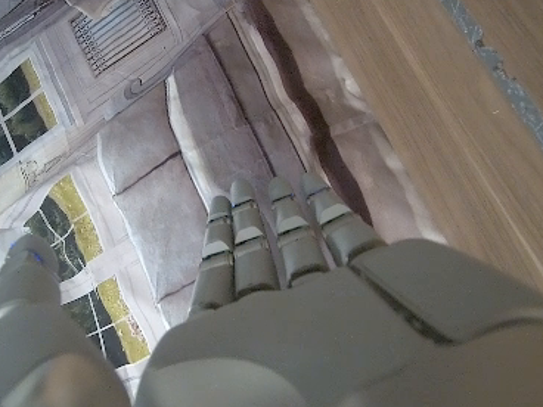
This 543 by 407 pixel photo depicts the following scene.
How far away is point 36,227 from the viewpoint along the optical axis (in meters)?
0.612

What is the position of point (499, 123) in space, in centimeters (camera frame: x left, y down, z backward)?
(-18.9, -6.2, -31.6)

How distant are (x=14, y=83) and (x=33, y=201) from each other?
0.293m

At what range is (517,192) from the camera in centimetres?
33.3

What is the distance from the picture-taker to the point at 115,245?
0.546 metres

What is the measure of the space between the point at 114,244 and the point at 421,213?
50.3cm

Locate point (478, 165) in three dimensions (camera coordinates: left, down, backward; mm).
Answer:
(-204, -34, -371)

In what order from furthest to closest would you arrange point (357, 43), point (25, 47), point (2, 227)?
point (25, 47) → point (2, 227) → point (357, 43)

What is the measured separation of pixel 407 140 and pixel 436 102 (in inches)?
4.28

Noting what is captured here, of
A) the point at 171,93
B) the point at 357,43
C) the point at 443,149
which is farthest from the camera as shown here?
the point at 171,93

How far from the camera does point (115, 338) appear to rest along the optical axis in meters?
0.575

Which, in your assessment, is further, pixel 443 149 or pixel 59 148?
pixel 59 148

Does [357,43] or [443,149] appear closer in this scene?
[443,149]

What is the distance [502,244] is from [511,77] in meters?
0.180

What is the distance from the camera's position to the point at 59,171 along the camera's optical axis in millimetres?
571

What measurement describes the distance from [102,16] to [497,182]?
758 millimetres

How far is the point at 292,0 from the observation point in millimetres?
616

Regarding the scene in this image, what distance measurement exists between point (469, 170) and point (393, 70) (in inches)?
5.82

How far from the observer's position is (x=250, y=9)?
0.593 meters

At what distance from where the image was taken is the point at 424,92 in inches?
15.96

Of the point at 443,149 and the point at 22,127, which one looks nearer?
the point at 443,149

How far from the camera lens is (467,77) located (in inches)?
12.92

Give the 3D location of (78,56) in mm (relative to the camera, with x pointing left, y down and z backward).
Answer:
(427, -298, -677)
